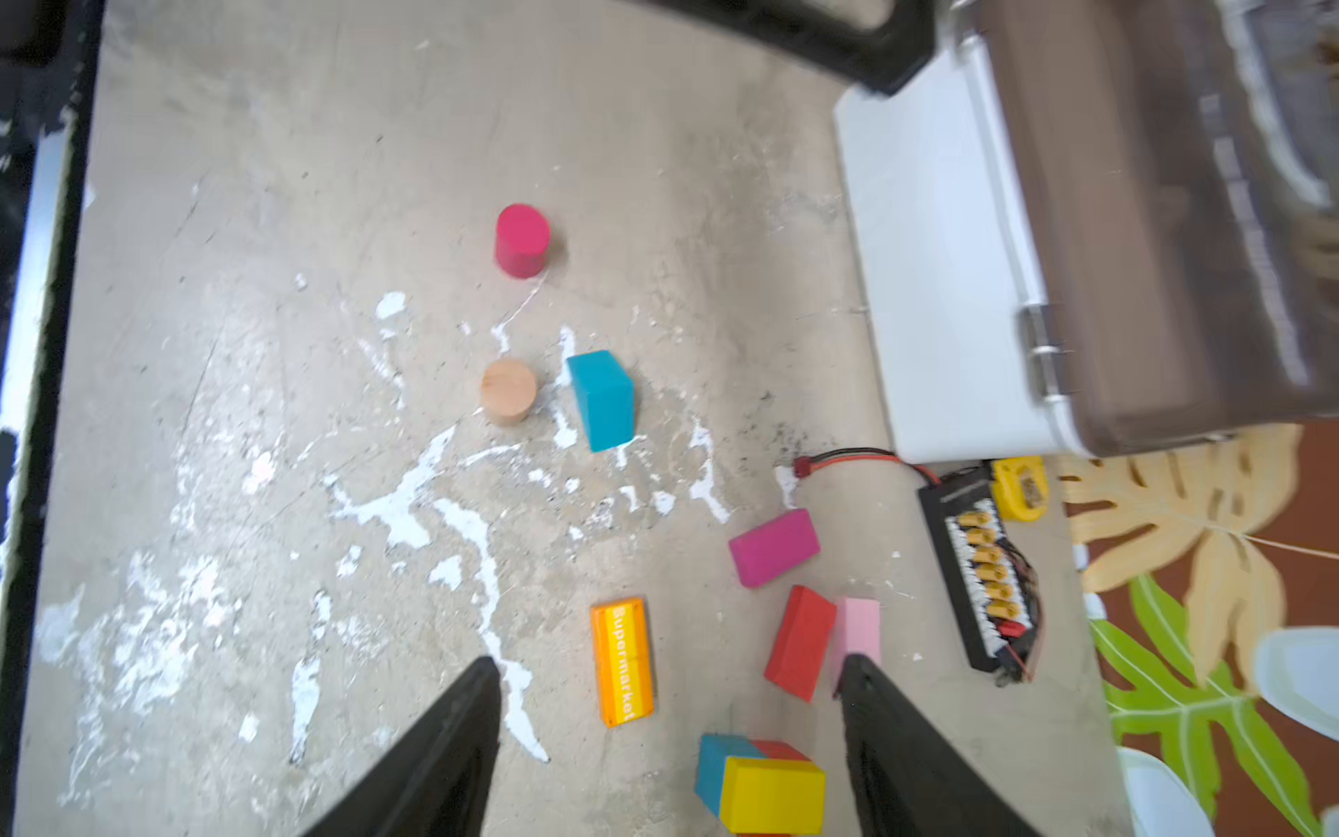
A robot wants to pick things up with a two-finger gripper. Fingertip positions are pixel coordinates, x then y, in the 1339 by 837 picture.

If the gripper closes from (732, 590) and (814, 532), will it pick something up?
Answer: Yes

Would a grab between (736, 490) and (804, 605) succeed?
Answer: No

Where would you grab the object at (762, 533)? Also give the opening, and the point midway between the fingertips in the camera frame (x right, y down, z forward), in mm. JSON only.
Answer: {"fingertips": [[757, 506], [781, 585]], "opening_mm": 52, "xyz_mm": [70, 83, 323]}

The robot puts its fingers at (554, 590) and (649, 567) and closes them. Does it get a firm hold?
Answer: No

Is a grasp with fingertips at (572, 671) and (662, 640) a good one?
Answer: Yes

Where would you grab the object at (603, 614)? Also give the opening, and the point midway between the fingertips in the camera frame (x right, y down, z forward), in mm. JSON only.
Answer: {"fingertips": [[575, 668], [659, 644]], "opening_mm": 51, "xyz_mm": [-28, 130, 272]}

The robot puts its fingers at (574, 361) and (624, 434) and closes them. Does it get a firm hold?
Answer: No

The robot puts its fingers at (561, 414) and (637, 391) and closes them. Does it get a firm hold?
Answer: Yes

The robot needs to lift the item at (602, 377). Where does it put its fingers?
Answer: [[559, 409], [637, 387]]

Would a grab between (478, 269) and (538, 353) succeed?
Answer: No

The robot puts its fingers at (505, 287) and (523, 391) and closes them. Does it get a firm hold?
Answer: No

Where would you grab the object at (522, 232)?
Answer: [[476, 239], [560, 264]]

